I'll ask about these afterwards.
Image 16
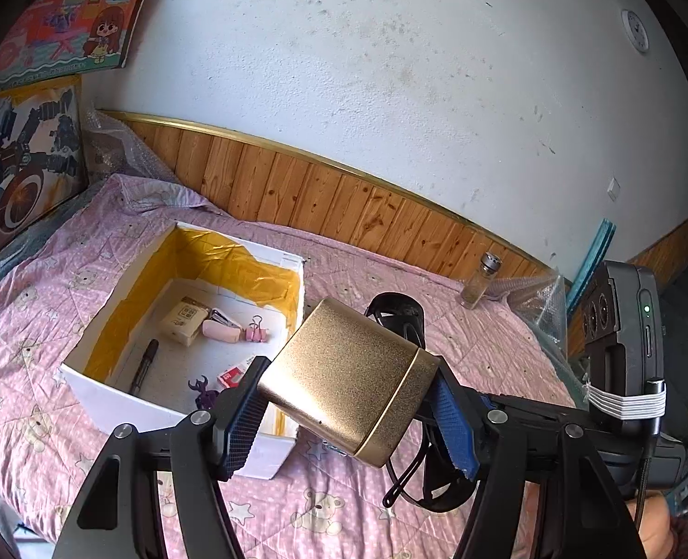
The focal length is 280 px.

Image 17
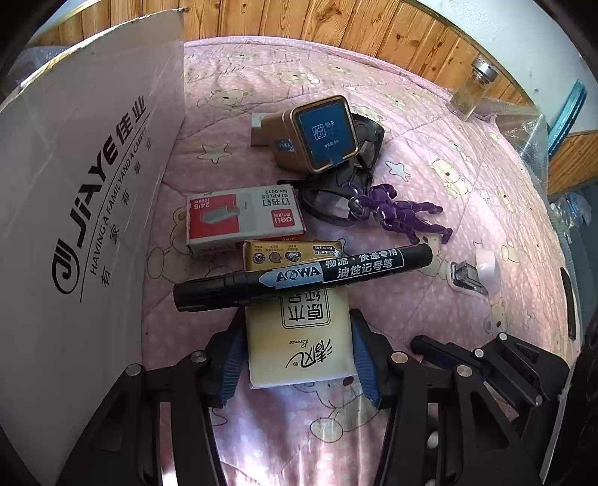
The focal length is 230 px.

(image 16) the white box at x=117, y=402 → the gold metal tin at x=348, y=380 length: 8.0 inches
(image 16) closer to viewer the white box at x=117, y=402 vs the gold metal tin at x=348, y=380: The gold metal tin
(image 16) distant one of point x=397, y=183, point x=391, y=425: Point x=397, y=183
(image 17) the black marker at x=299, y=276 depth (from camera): 3.9 inches
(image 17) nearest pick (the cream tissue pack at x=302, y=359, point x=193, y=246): The cream tissue pack at x=302, y=359
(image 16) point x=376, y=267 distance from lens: 32.2 inches
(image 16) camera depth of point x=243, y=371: 13.9 inches
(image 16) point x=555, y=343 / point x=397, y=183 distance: 36.1 inches
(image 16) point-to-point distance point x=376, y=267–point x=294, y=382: 29.1 inches
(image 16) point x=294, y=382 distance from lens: 3.6 inches
